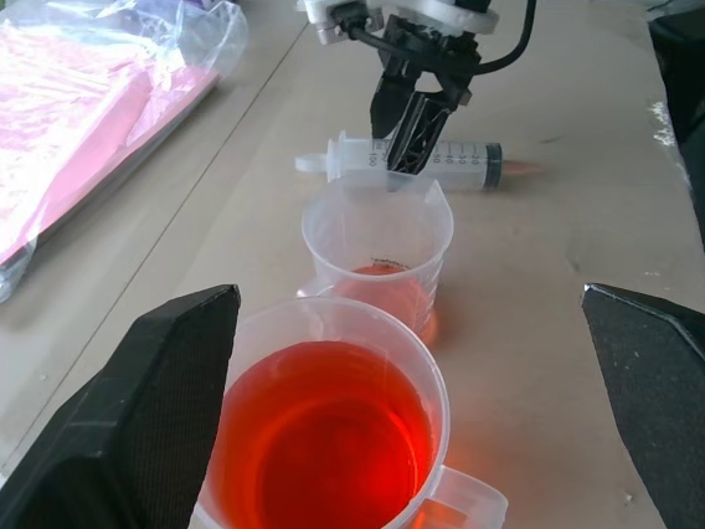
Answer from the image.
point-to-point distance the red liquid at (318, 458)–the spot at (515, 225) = 206 millimetres
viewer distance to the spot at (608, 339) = 87 millimetres
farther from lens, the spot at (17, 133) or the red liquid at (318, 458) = The spot at (17, 133)
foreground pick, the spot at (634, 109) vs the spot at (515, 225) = The spot at (515, 225)
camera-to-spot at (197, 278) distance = 317 millimetres
